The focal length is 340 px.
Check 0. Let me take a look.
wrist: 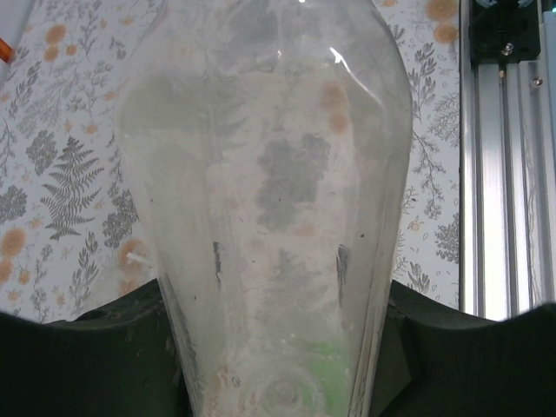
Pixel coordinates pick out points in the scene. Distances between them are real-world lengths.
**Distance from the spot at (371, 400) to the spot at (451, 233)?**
31.6cm.

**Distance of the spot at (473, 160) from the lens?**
37.6cm.

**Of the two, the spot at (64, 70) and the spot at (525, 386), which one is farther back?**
The spot at (64, 70).

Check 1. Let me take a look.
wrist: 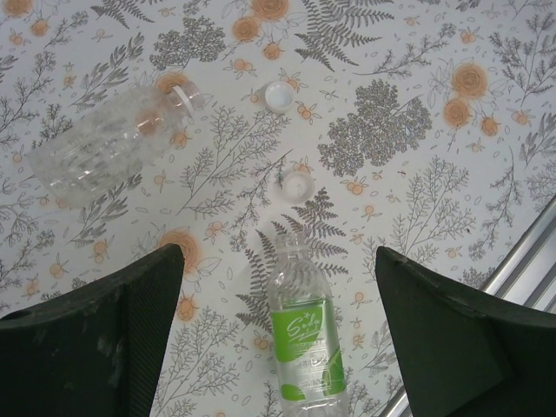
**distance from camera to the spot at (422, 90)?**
37.2cm.

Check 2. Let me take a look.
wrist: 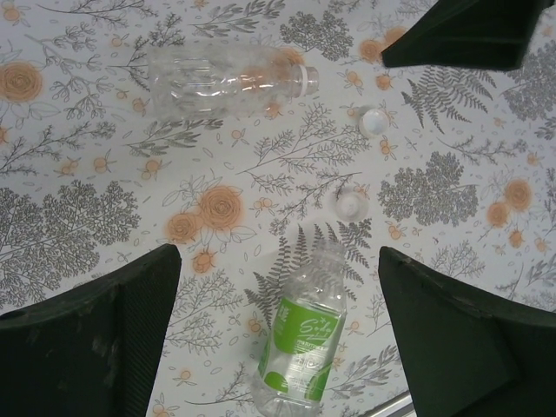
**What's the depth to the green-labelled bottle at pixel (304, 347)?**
28.9cm.

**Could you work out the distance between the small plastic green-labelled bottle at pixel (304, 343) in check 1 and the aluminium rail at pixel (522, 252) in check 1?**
25.5cm.

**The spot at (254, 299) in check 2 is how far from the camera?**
34.2cm.

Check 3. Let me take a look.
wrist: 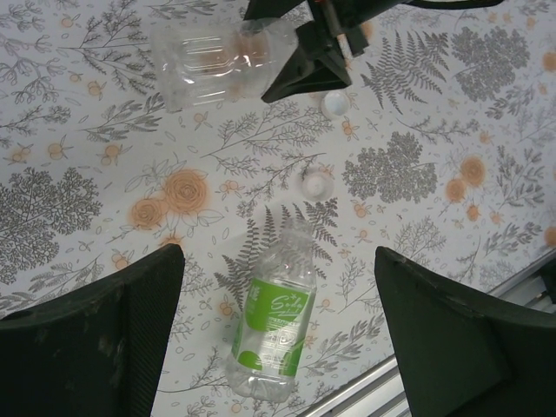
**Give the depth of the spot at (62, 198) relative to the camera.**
30.6cm.

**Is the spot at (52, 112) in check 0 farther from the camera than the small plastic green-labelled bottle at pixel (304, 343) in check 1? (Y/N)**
Y.

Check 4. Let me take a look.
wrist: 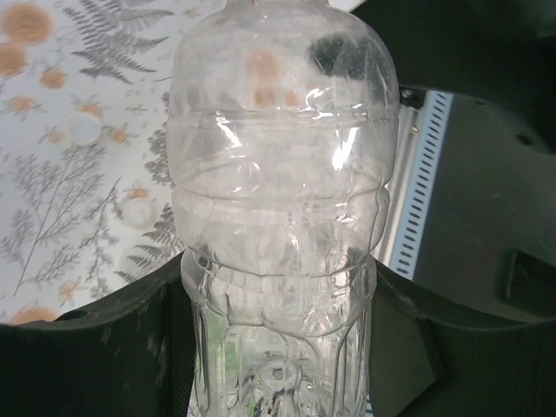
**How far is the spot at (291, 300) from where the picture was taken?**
7.9cm.

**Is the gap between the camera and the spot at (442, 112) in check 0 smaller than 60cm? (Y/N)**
Y.

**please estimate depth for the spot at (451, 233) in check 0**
36.0cm.

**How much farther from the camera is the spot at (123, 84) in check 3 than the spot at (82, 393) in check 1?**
25.4cm.

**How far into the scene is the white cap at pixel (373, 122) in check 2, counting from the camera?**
37.8cm.

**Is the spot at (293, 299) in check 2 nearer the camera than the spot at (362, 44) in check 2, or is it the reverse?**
The spot at (293, 299) in check 2.

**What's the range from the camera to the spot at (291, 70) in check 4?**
7.2cm.

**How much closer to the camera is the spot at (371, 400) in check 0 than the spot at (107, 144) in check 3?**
23.1cm.

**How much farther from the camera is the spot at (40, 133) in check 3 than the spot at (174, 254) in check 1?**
16.8cm.

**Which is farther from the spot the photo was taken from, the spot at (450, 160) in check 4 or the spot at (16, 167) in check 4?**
The spot at (450, 160) in check 4.

